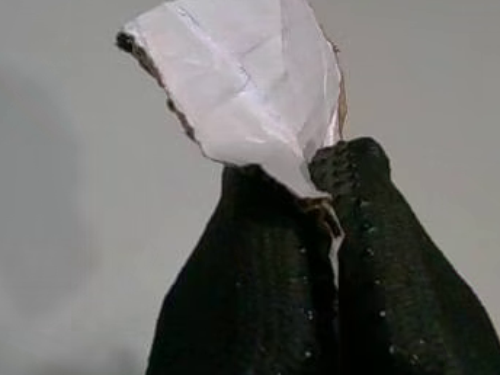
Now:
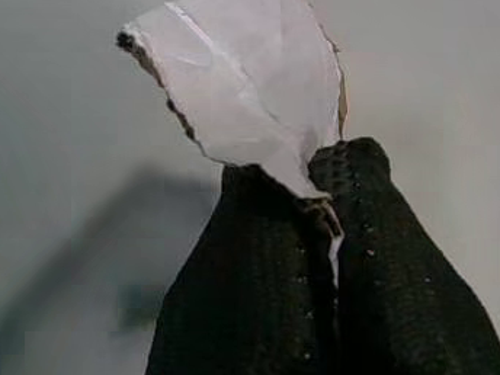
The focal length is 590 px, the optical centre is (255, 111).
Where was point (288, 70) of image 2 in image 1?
moved
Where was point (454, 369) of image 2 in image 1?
on the gripper
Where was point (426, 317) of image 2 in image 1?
on the gripper
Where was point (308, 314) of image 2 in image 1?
on the gripper
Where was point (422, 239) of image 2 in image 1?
on the gripper
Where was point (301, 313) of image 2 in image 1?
on the gripper
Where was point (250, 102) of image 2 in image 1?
moved
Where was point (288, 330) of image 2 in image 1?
on the gripper
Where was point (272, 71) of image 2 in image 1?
moved
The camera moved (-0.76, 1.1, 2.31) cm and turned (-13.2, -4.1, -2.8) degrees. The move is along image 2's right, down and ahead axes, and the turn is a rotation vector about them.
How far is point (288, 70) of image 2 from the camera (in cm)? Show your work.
Match in image 1: it moved, so can't triangulate
Depth by eye ≈ 9.4 cm
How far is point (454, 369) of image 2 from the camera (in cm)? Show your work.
Match in image 1: it moves with the camera, so can't triangulate
Depth by eye ≈ 5.7 cm
